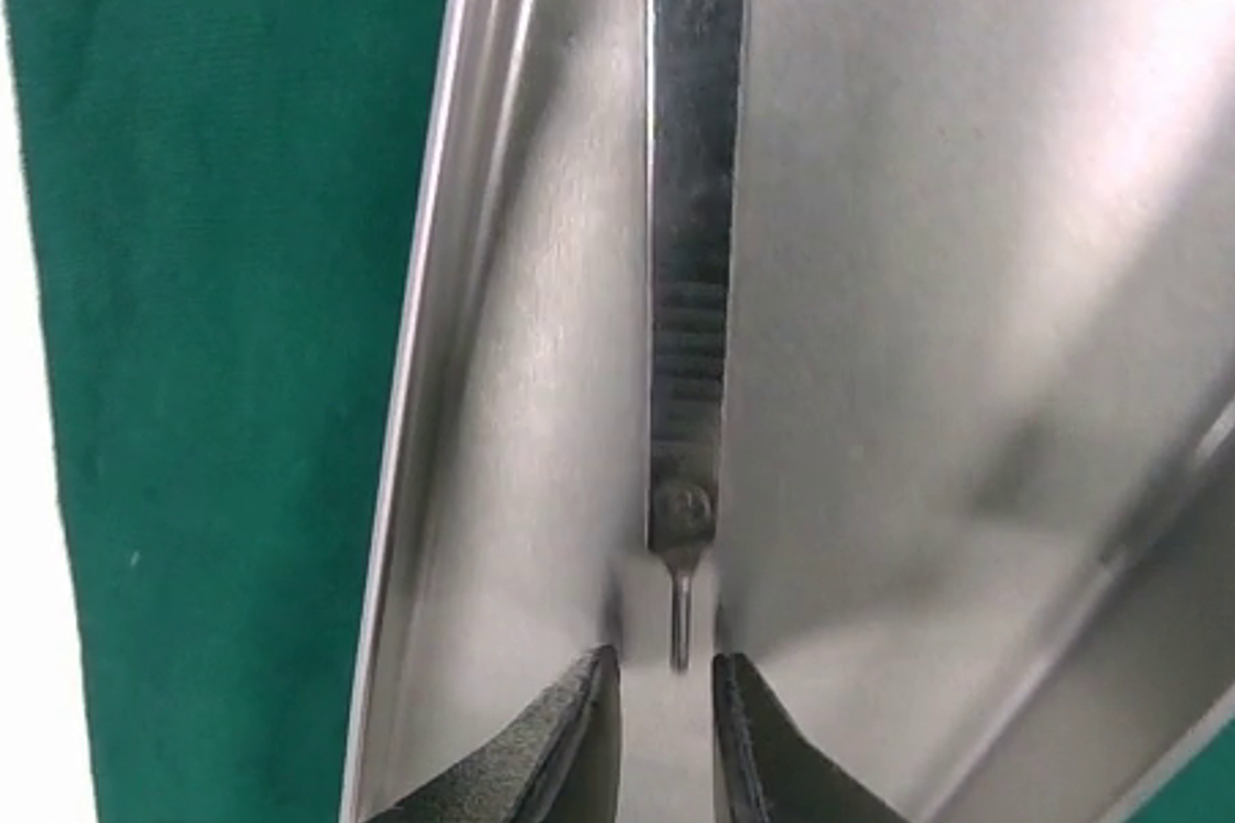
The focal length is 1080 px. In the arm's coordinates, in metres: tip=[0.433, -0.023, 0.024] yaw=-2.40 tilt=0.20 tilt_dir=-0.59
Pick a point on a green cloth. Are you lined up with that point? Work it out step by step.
Green cloth: pixel (222, 34)
Where the gripper would land: (671, 647)
Error right in the image ~ -0.040 m
Error up in the image ~ 0.081 m
Image right, in the arm's axes = (cos(yaw), sin(yaw)) = (cos(-2.40), sin(-2.40)) = (-0.737, -0.675)
Image up, in the arm's axes = (-sin(yaw), cos(yaw)) = (0.675, -0.737)
Move = error right * image right + error up * image up = -0.040 * (-0.737, -0.675) + 0.081 * (0.675, -0.737) = (0.084, -0.033) m
Goal = tip + move = (0.433, -0.023) + (0.084, -0.033) = (0.517, -0.056) m
Distance to move = sqrt(0.084**2 + (-0.033)**2) = 0.090 m
Lined up (within 0.02 m)? 0.090 >= 0.02, so no
